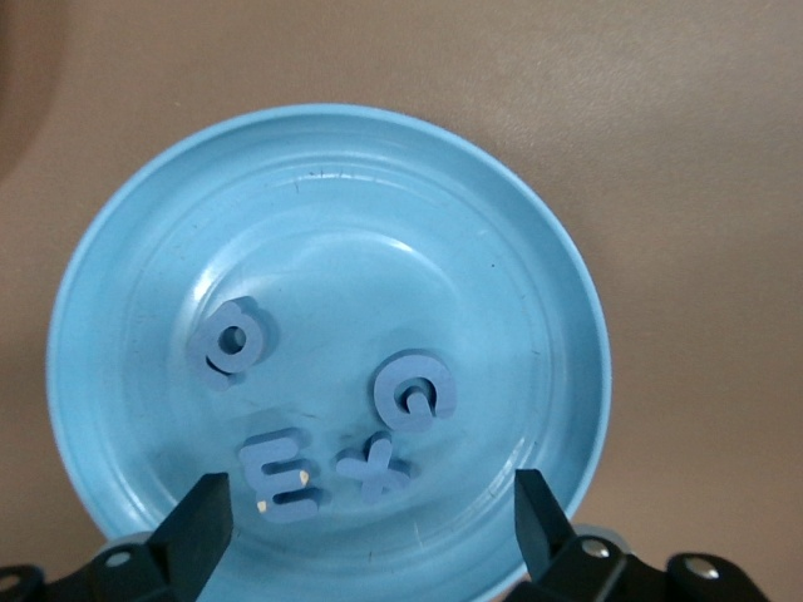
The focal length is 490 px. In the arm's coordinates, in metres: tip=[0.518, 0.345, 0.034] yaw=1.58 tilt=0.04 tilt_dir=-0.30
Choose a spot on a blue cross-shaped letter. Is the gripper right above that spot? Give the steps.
Blue cross-shaped letter: at (380, 473)
Spot straight below the gripper: (376, 445)
Offset right in the picture ≈ 0.001 m
Offset up in the picture ≈ -0.014 m
Picture right, in the arm's axes = (cos(yaw), sin(yaw)) = (cos(1.58), sin(1.58)) = (-0.009, 1.000)
Picture up, in the arm's axes = (-sin(yaw), cos(yaw)) = (-1.000, -0.009)
Move = offset right × picture right + offset up × picture up = 0.001 × (-0.009, 1.000) + (-0.014) × (-1.000, -0.009) = (0.014, 0.001) m
New position = tip + move = (0.518, 0.345) + (0.014, 0.001) = (0.532, 0.346) m
Distance to move = √(0.014² + 0.001²) = 0.014 m
Lined up (within 0.02 m)? 0.014 < 0.02, so yes
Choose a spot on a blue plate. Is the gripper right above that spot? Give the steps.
Blue plate: at (378, 238)
Spot straight below the gripper: (376, 445)
Offset right in the picture ≈ 0.002 m
Offset up in the picture ≈ 0.080 m
Picture right, in the arm's axes = (cos(yaw), sin(yaw)) = (cos(1.58), sin(1.58)) = (-0.009, 1.000)
Picture up, in the arm's axes = (-sin(yaw), cos(yaw)) = (-1.000, -0.009)
Move = offset right × picture right + offset up × picture up = 0.002 × (-0.009, 1.000) + 0.080 × (-1.000, -0.009) = (-0.080, 0.001) m
New position = tip + move = (0.518, 0.345) + (-0.080, 0.001) = (0.438, 0.346) m
Distance to move = √((-0.080)² + 0.001²) = 0.080 m
Lined up (within 0.02 m)? 0.080 ≥ 0.02, so no
